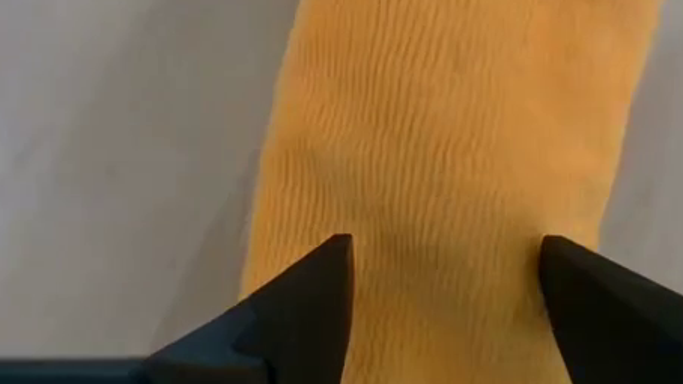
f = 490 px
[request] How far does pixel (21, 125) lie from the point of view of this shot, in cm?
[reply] 14.3cm
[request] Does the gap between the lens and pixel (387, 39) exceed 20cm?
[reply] no
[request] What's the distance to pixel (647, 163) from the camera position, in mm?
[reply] 136mm
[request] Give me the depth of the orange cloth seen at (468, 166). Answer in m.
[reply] 0.106m
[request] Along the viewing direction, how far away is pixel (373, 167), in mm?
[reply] 111mm
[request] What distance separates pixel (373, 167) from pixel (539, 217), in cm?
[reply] 3.9cm
